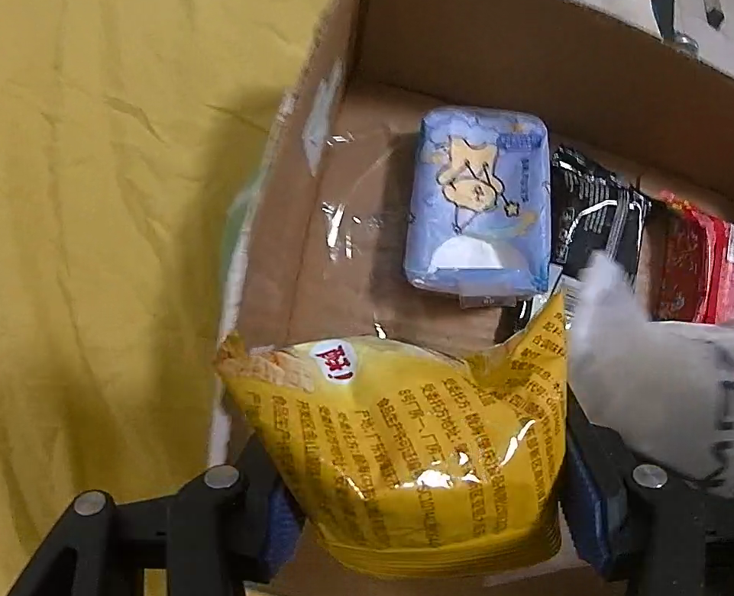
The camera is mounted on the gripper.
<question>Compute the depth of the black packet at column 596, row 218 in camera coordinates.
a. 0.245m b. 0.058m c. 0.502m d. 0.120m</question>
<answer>a</answer>
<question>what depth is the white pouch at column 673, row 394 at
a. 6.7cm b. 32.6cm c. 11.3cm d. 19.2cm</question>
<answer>c</answer>
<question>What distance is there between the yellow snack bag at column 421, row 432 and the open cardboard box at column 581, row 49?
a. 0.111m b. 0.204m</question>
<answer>b</answer>
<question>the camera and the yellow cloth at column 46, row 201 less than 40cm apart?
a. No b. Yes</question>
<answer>b</answer>
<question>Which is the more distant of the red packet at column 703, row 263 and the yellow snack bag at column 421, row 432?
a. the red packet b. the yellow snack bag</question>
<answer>a</answer>
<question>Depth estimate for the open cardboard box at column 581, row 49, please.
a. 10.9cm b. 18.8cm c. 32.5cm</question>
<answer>b</answer>
